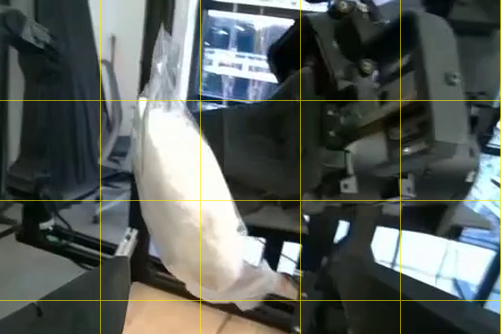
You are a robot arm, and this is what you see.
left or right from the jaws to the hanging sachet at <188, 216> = Left.
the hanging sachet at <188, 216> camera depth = 0.12 metres.
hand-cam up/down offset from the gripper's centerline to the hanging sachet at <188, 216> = Up 0.01 metres.
